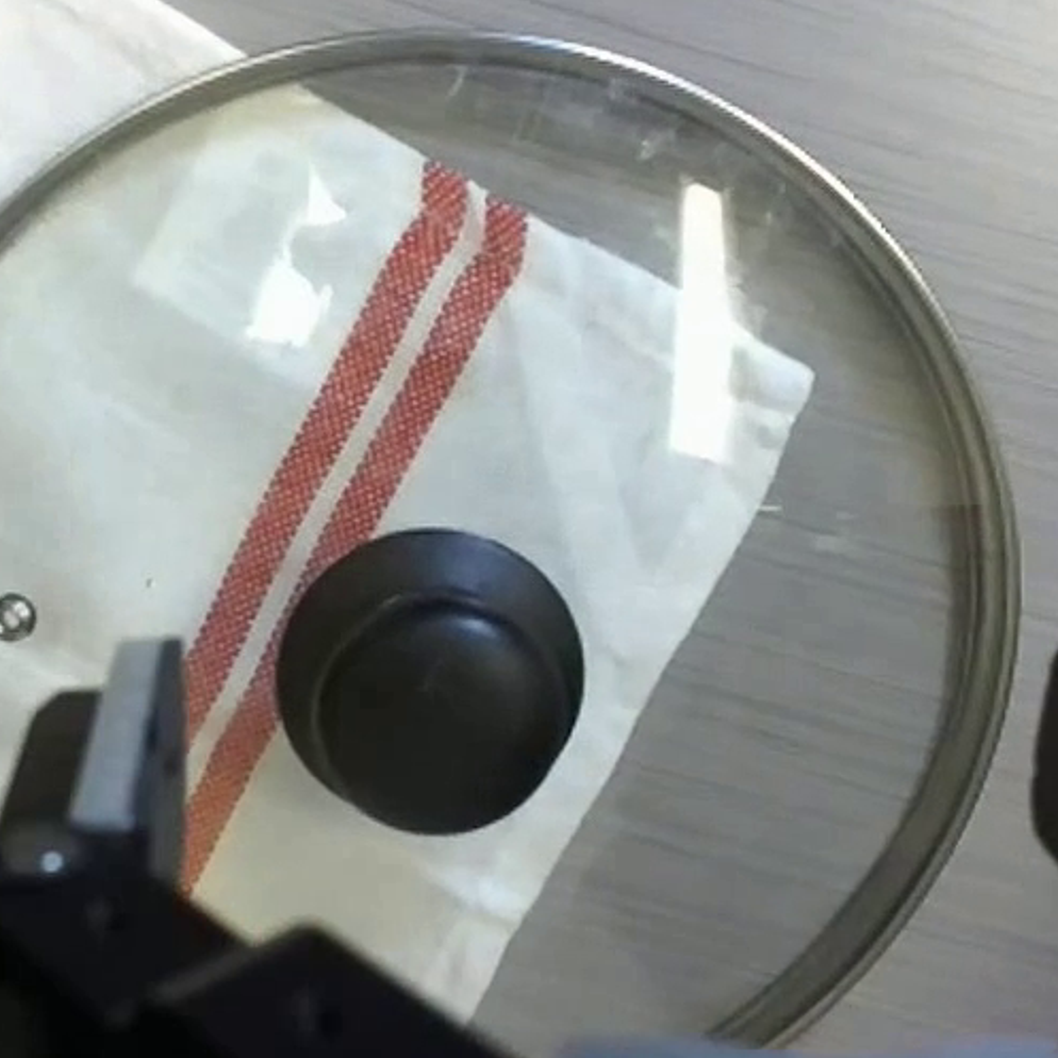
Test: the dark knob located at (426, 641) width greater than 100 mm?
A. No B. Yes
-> A. No
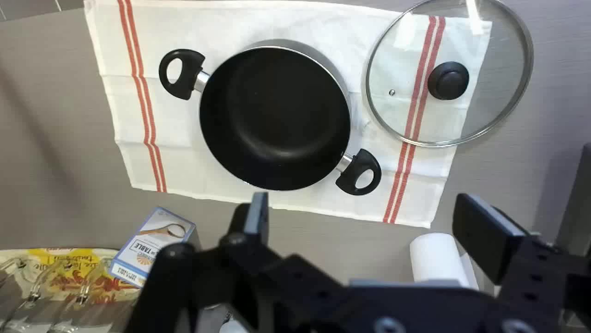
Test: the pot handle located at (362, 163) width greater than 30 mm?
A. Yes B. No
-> A. Yes
